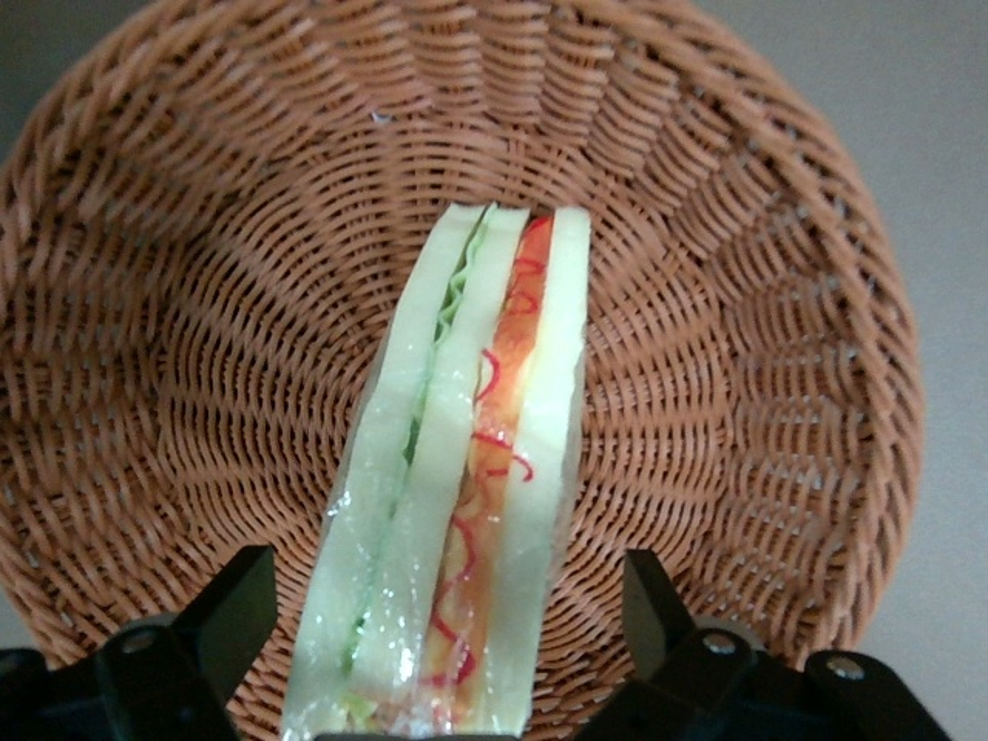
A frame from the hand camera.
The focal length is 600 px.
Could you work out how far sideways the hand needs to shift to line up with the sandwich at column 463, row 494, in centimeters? Right: 0.4 cm.
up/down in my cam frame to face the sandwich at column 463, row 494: Up.
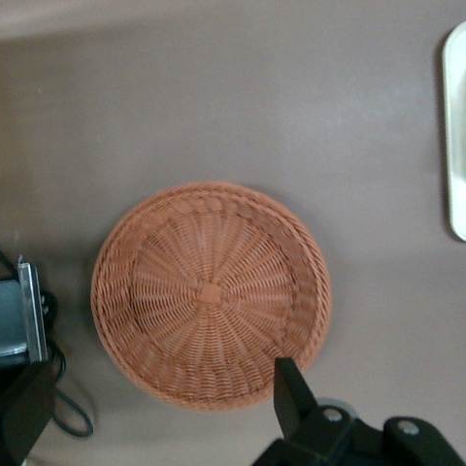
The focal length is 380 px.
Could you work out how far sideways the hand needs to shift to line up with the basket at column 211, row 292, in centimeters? Right: 0.8 cm.
